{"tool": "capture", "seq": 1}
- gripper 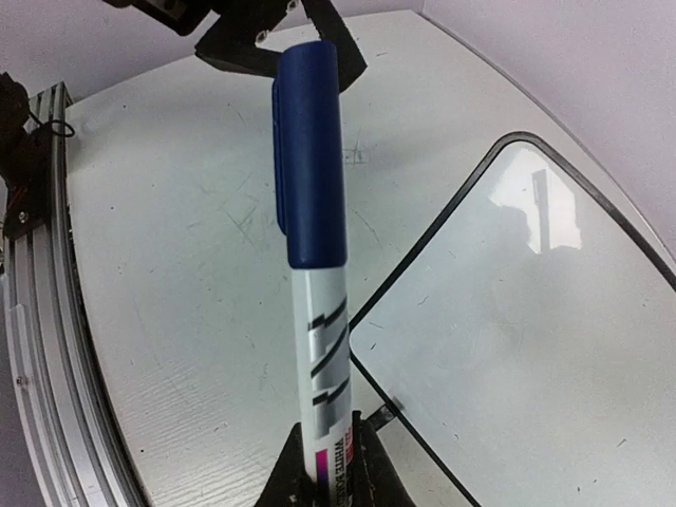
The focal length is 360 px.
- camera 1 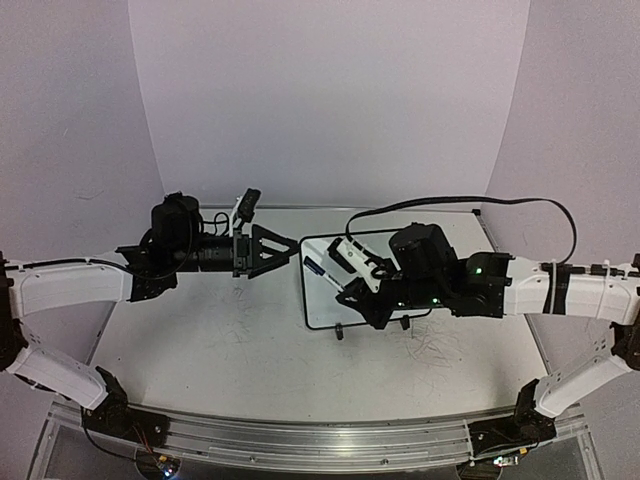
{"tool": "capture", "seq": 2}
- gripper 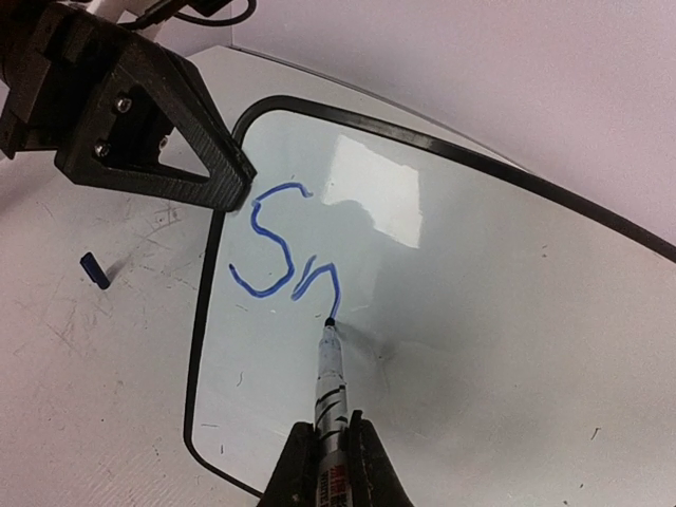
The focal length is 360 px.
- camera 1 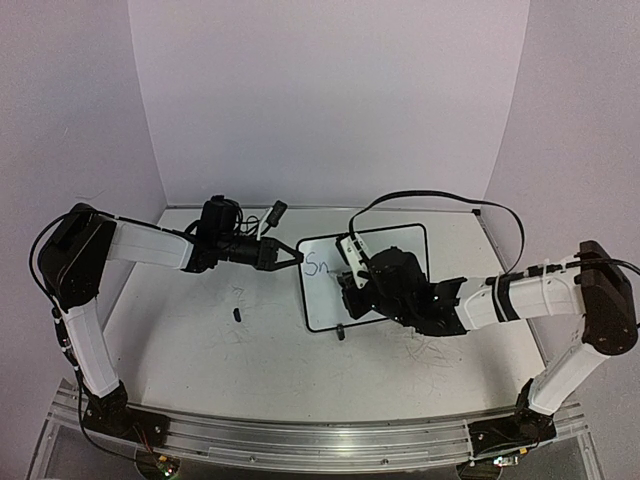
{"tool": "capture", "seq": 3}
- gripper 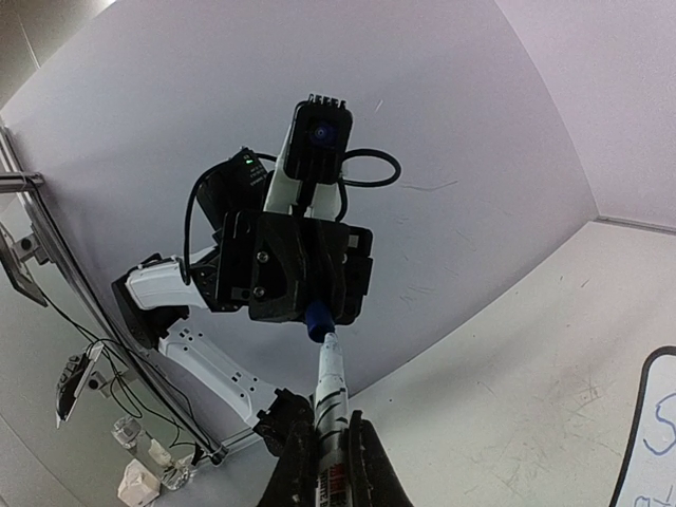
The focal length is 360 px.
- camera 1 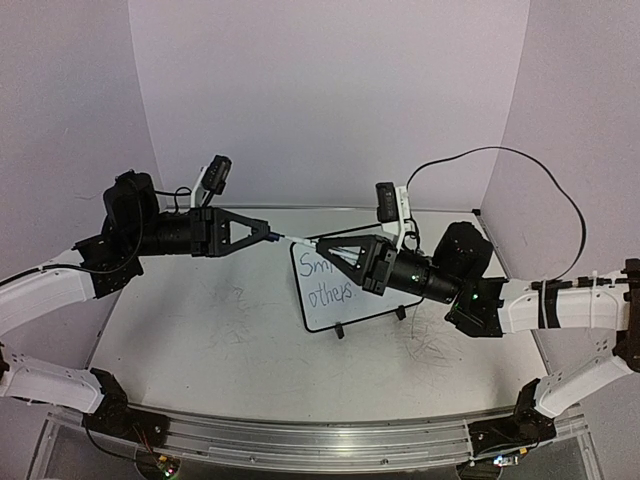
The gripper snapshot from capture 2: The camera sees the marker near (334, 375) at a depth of 4 in.
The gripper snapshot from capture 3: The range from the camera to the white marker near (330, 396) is 4 in.
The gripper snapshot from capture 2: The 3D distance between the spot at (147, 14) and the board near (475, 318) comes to 8 in.
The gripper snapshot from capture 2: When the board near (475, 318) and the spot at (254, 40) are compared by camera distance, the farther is the spot at (254, 40).
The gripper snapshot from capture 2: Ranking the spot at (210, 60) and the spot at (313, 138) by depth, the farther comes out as the spot at (210, 60).
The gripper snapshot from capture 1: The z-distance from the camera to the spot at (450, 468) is 9 in.
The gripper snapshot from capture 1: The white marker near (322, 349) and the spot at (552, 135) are 23 in apart.
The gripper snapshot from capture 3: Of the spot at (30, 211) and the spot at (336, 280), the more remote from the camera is the spot at (30, 211).
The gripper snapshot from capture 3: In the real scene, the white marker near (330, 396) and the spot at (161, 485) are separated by 35 in, point to point.
